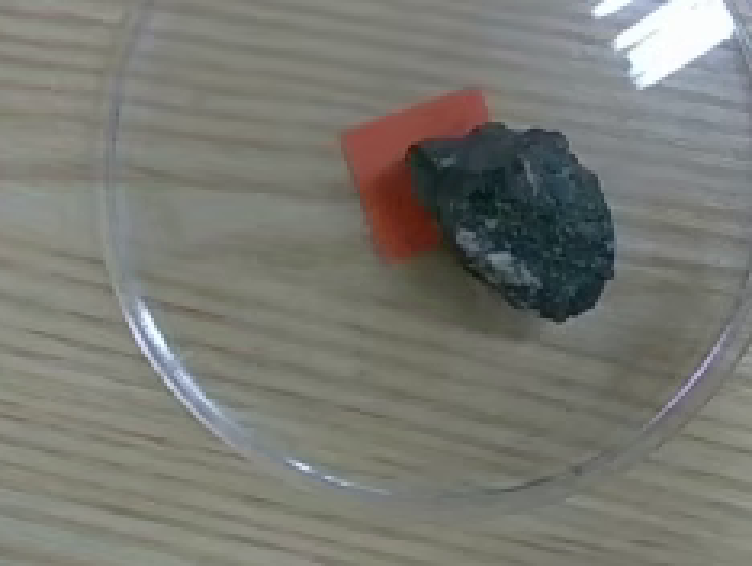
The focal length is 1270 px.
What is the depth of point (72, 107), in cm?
18.2
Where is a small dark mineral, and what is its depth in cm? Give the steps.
Pixel: (522, 213)
Endpoints: (473, 133), (584, 309)
Apparent span = √((584 - 473)² + (309 - 133)²) = 208 px
Actual span ≈ 2.7 cm
Depth = focal length × actual span / apparent span = 1270 × 2.7 / 208 = 16.5 cm
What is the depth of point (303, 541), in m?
0.18
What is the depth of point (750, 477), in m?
0.18
